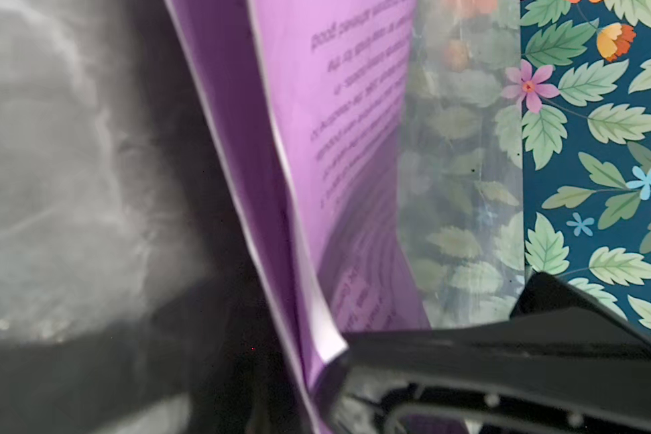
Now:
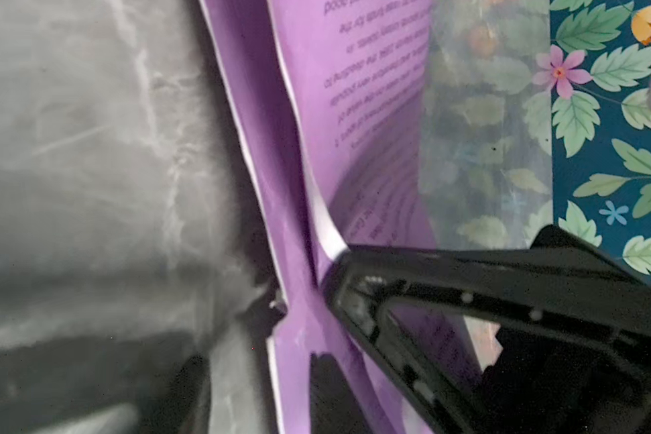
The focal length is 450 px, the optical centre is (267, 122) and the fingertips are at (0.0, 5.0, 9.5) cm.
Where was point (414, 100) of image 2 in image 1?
[395, 132]
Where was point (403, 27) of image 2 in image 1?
[388, 57]
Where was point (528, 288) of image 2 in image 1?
[559, 383]
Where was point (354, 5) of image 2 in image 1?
[343, 36]
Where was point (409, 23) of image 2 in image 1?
[394, 51]
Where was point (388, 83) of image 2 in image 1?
[372, 122]
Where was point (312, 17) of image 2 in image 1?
[299, 54]
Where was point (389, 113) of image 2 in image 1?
[371, 155]
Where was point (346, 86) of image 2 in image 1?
[332, 134]
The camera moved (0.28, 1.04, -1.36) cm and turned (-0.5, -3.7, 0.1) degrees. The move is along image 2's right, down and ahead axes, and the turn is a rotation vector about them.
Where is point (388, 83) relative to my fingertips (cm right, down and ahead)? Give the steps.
In image 1: (372, 122)
Lens distortion: small
With the camera's turn undone = (372, 122) rotated by (0.5, 3.7, -0.1) degrees = (403, 118)
Disparity in y = 118 - 83 = 35 px
Pixels from centre = 118 - 122 = -4 px
Depth = (focal length * move down - pixels from centre * move ahead) / disparity = (450 * 1.04 - (-4) * (-1.36)) / 35 = (468 - 5.44) / 35 = 462.56 / 35 = 13.2 cm
Right of the camera = (x - centre x) * depth / focal length = (388 - 267) * 13.2 / 450 = 3.5 cm
Down from the camera = (y - centre y) * depth / focal length = (83 - 122) * 13.2 / 450 = -1.1 cm
Offset = (right, down, depth) - fingertips = (3.5, -1.1, 13.2) - (0.0, 5.0, 9.5) = (3.5, -6.1, 3.7) cm
Between the fingers? no
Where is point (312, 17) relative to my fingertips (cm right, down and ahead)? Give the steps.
In image 1: (299, 54)
Lens distortion: small
With the camera's turn undone = (299, 54) rotated by (0.5, 3.7, -0.1) degrees = (328, 49)
Disparity in y = 49 - 17 = 32 px
Pixels from centre = 49 - 122 = -73 px
Depth = (focal length * move down - pixels from centre * move ahead) / disparity = (450 * 1.04 - (-73) * (-1.36)) / 32 = (468 - 99.28) / 32 = 368.72 / 32 = 11.5 cm
Right of the camera ≈ 1.2 cm
Down from the camera ≈ -2.5 cm
Offset = (right, down, depth) - fingertips = (1.2, -2.5, 11.5) - (0.0, 5.0, 9.5) = (1.2, -7.5, 2.0) cm
Between the fingers? no
